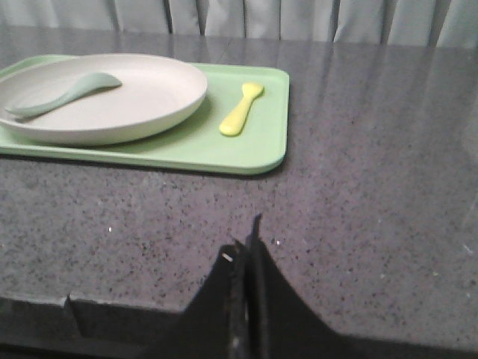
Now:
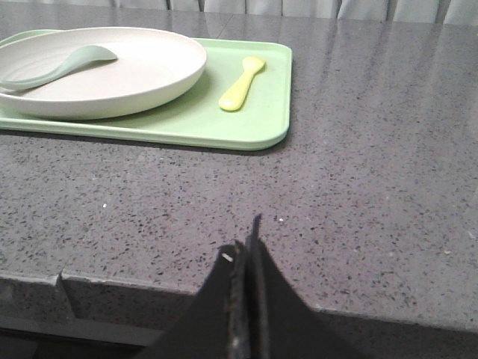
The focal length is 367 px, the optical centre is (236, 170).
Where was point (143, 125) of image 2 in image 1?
[146, 150]
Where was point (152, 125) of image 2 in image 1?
[156, 150]
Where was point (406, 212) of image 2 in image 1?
[397, 234]
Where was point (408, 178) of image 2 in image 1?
[400, 201]
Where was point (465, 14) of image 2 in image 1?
[457, 38]
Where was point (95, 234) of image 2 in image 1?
[101, 257]
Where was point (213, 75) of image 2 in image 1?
[213, 100]
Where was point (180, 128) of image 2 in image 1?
[182, 153]
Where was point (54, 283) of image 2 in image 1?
[62, 305]
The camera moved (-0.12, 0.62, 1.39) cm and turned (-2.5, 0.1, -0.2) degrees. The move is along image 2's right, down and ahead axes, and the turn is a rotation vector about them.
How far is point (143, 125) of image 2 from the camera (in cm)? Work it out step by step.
Same point in image 1: (146, 150)
Lens distortion: small
Without the rotation = (146, 150) rotated by (2.5, -0.1, 0.2) degrees = (145, 134)
Shift in y = 134 - 125 = 9 px, too small to triangulate
Depth ~ 32.9 cm
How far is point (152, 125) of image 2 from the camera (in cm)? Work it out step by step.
Same point in image 1: (156, 150)
Lens distortion: small
Without the rotation = (156, 150) rotated by (2.5, -0.1, 0.2) degrees = (155, 134)
Shift in y = 134 - 125 = 9 px, too small to triangulate
Depth ~ 33.0 cm
